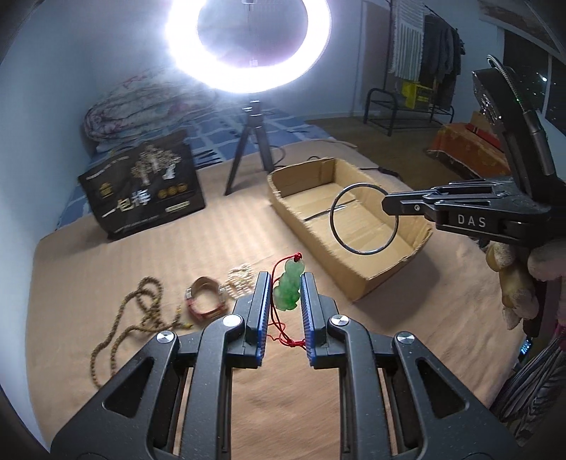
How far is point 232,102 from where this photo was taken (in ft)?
3.76

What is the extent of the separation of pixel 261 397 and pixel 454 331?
284 mm

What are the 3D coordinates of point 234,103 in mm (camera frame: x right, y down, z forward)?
(-293, -717, 1146)

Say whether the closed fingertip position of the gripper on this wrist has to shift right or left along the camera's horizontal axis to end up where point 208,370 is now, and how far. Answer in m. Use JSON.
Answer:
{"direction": "left", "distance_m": 0.022}

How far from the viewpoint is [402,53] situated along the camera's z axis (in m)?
1.25

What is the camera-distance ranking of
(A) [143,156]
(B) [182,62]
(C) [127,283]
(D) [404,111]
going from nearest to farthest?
1. (B) [182,62]
2. (C) [127,283]
3. (A) [143,156]
4. (D) [404,111]

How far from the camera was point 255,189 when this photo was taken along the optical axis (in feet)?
1.53

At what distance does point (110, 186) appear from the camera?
30.8 centimetres

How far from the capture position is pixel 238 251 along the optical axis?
0.34m

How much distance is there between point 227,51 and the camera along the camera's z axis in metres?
0.26

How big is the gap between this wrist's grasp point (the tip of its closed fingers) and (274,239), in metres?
0.23

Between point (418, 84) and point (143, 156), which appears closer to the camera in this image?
point (143, 156)

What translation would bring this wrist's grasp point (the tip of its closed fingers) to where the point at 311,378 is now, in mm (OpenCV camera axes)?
(32, 143, 72)

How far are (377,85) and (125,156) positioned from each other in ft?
8.05

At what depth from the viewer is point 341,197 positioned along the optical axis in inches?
16.92

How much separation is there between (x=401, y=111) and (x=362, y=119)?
60.0cm

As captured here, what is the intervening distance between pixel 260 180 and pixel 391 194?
13.98 inches

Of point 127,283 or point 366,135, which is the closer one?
point 127,283

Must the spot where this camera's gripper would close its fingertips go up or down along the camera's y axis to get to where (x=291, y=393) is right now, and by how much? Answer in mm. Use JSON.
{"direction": "down", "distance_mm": 156}

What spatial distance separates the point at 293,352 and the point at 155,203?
13.83 inches

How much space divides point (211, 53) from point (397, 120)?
239.1 cm

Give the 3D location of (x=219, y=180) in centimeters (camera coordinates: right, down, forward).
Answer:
(-15.0, -10.1, 49.1)

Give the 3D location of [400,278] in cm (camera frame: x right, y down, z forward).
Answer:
(18.2, 8.6, 29.7)

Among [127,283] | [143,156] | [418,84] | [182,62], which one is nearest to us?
[182,62]

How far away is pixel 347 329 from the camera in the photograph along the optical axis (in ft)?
0.24

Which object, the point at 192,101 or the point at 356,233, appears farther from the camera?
the point at 192,101

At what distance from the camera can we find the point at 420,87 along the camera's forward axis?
4.969 feet
